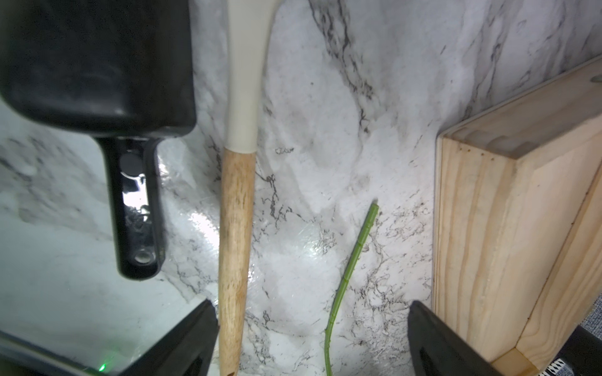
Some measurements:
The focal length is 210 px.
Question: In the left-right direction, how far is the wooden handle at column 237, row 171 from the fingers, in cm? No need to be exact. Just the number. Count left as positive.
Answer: 3

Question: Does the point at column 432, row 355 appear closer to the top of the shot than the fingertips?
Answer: no

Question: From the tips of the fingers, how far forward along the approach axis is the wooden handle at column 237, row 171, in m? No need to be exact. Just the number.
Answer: 0.03

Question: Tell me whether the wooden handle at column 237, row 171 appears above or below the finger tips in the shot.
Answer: above

